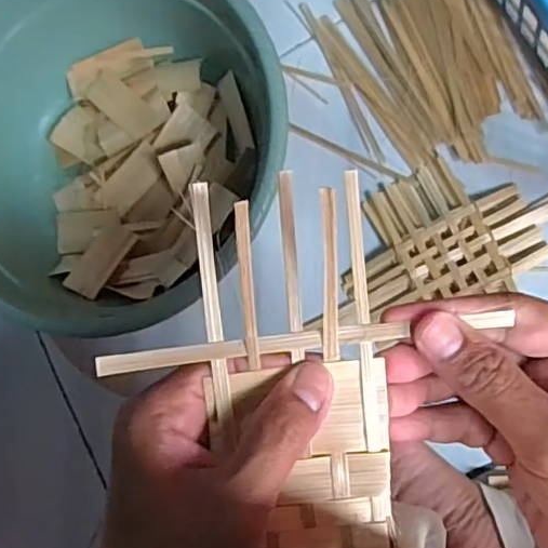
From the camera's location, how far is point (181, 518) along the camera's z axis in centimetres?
22.1

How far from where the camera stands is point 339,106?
1.888 feet

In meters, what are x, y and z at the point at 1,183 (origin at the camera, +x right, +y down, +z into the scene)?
(-0.242, -0.078, 0.580)

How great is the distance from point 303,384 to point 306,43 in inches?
16.48

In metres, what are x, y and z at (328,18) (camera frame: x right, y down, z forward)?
(0.046, -0.218, 0.583)

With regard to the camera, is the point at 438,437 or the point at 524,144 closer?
the point at 438,437

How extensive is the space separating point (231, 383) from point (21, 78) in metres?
0.436

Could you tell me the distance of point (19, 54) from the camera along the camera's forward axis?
0.562 m

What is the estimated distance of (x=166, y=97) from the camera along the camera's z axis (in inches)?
22.66

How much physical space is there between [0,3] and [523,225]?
1.496ft

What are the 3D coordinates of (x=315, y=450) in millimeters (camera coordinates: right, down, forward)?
(16, 71, 252)

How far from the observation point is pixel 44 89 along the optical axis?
591 mm

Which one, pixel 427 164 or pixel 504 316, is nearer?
pixel 504 316

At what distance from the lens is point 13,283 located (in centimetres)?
52.6

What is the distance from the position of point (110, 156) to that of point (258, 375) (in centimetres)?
38.8

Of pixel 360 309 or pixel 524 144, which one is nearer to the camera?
pixel 360 309

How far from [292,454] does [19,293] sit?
360 mm

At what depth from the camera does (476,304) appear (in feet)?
0.815

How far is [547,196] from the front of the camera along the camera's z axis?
1.749 ft

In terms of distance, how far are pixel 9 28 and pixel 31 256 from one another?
189 millimetres

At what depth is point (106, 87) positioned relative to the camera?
59.1cm
